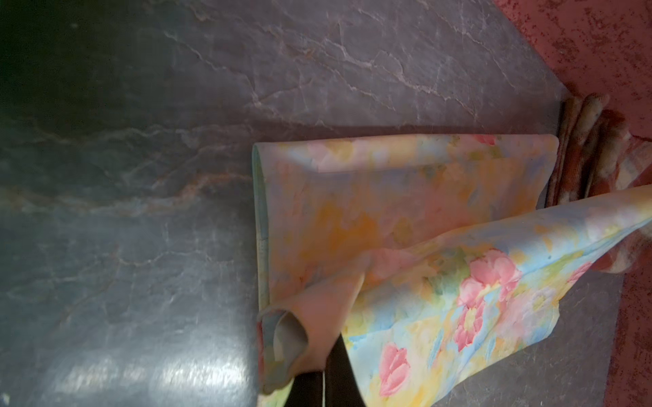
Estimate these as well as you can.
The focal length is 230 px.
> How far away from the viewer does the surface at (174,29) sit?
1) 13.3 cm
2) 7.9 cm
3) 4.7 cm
1) 13.3 cm
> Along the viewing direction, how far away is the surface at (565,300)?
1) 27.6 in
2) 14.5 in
2) 14.5 in
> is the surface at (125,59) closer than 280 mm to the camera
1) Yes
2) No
1) Yes
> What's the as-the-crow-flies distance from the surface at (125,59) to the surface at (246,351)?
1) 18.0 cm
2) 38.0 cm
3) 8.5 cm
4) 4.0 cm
1) 18.0 cm
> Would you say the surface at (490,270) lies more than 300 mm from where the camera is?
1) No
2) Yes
1) No
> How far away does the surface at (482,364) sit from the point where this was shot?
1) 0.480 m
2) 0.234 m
2) 0.234 m
